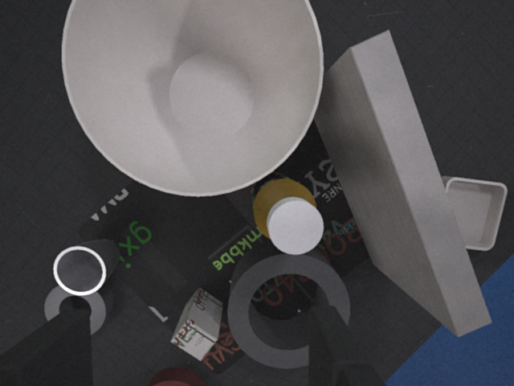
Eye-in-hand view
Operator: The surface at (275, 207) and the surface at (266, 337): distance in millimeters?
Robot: approximately 177 millimeters
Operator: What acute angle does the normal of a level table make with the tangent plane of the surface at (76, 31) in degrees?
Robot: approximately 9°
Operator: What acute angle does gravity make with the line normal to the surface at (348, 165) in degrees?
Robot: approximately 90°
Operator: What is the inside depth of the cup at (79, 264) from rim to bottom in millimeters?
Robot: approximately 41 millimeters
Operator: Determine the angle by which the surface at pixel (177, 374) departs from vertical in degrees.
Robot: approximately 0°
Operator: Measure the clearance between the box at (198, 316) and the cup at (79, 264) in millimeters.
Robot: approximately 78 millimeters
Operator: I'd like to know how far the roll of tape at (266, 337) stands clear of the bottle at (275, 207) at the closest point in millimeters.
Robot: approximately 27 millimeters
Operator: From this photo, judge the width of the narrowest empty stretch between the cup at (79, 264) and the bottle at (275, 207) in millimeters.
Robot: approximately 142 millimeters
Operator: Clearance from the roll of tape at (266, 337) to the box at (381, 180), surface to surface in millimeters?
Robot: approximately 44 millimeters
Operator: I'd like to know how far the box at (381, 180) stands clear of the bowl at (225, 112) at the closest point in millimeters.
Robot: approximately 6 millimeters
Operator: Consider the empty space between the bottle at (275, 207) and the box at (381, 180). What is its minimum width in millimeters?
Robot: approximately 46 millimeters
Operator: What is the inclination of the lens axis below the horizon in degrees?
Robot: approximately 82°
